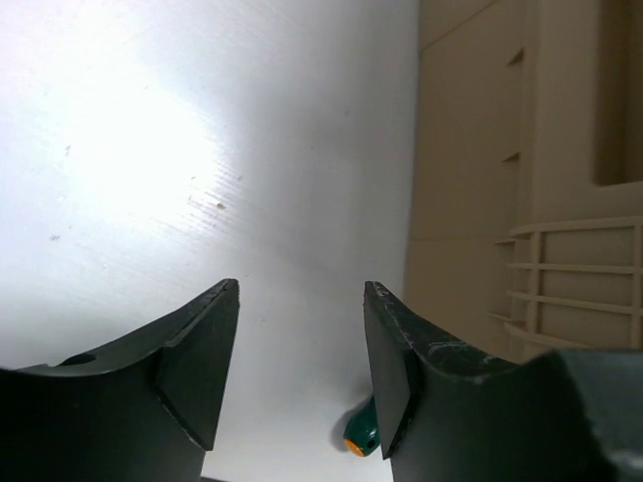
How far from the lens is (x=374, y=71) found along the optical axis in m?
0.391

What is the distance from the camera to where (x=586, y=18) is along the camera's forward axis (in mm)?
193

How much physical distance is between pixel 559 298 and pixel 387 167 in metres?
0.237

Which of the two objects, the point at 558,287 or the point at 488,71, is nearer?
the point at 558,287

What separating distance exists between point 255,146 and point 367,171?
0.113 metres

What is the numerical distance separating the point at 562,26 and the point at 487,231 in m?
0.139

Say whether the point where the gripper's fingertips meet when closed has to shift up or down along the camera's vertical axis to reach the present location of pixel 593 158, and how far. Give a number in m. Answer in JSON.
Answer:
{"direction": "up", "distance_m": 0.058}

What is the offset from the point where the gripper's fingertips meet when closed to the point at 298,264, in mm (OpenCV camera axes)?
(-8, 1, 207)

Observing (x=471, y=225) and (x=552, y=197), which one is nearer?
(x=552, y=197)

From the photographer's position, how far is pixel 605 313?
0.167 meters

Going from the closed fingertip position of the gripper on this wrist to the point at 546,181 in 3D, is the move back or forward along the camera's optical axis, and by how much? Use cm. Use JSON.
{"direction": "forward", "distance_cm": 5.7}

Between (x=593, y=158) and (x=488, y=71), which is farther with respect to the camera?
(x=488, y=71)

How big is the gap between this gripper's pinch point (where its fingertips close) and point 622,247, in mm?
138

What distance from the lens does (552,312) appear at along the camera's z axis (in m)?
0.193

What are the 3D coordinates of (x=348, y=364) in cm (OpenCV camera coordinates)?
(3.3, 11.4, 37.8)

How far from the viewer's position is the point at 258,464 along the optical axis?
0.339 metres

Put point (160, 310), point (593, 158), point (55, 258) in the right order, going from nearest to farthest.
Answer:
point (593, 158)
point (55, 258)
point (160, 310)

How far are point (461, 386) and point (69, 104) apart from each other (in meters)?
0.323

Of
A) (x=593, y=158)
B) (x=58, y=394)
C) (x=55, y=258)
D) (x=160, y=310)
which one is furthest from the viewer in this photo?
(x=160, y=310)

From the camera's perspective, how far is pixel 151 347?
8.3 cm

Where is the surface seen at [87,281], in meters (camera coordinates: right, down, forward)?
(-0.163, 0.027, 0.283)

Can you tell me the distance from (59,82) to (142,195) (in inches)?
3.72

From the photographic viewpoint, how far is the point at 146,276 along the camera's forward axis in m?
0.300

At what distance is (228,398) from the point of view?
32.8 centimetres

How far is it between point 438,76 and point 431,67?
0.066 ft

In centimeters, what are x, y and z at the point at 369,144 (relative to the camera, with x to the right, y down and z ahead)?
(5.4, -9.9, 38.7)

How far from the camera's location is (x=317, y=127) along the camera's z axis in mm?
364
